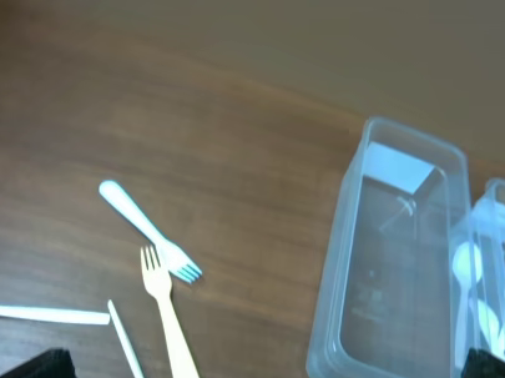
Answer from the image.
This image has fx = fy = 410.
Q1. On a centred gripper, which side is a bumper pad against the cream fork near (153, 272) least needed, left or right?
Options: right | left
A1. right

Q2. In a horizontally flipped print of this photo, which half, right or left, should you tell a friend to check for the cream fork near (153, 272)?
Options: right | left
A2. right

